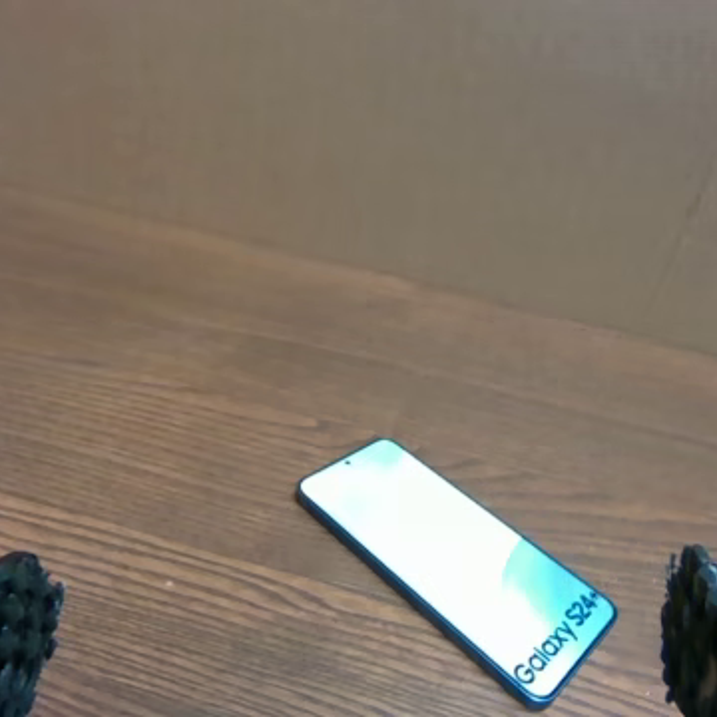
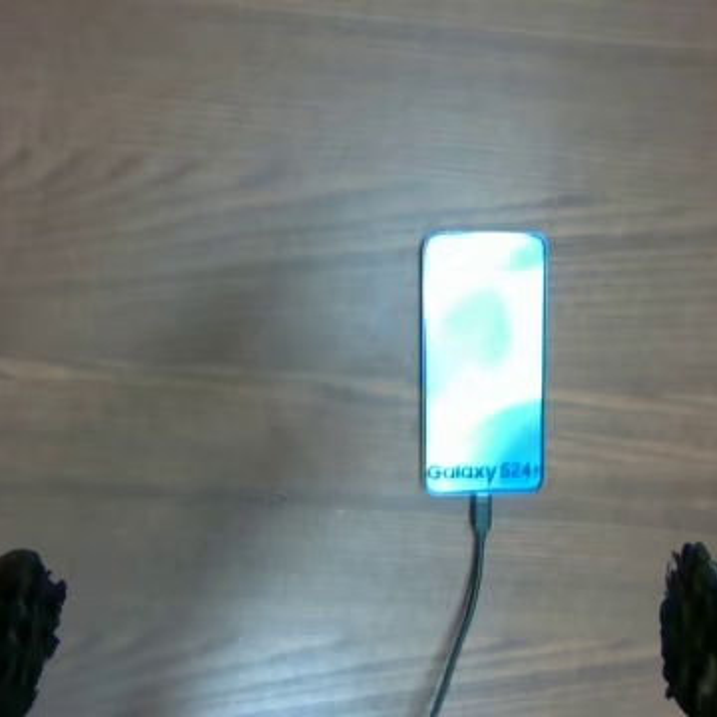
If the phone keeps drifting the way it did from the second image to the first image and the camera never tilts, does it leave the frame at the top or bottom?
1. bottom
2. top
1.
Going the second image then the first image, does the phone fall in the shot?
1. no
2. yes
2.
